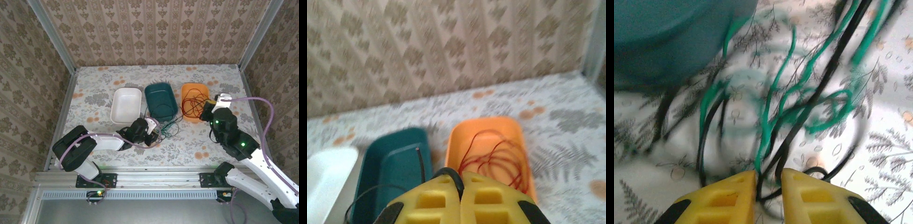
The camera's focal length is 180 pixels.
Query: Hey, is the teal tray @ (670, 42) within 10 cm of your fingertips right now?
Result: Yes
